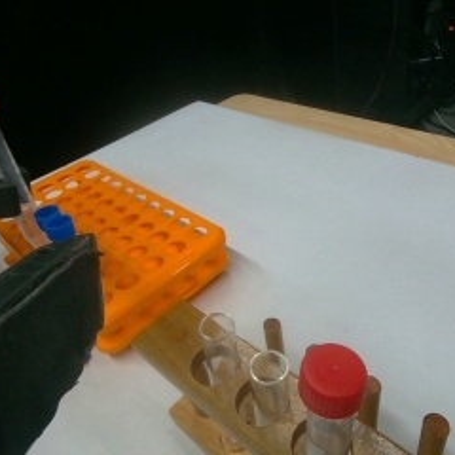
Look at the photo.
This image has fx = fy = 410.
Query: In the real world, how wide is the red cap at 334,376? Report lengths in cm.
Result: approx. 1.9 cm
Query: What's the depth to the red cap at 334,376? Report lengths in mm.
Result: approx. 124 mm
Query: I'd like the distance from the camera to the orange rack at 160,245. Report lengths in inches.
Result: approx. 12.9 in
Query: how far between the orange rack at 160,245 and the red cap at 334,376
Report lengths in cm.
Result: approx. 22.9 cm
